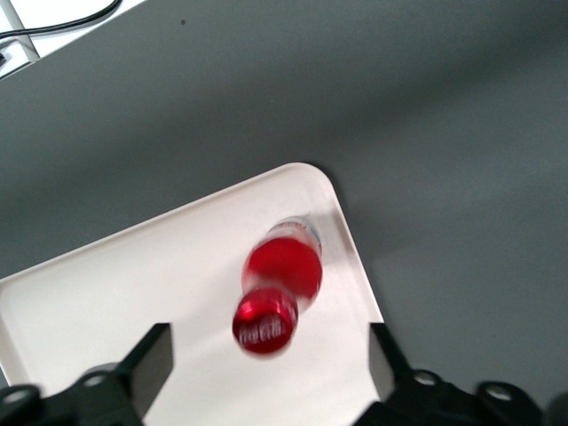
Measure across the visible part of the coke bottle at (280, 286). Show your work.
True span ≈ 4.6 cm
Endpoints: (241, 276), (316, 295)
Span in the image = sqrt((316 - 241)^2 + (295 - 276)^2) = 77 px
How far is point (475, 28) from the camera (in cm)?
29.7
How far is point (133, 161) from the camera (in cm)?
32.4
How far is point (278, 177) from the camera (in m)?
0.318
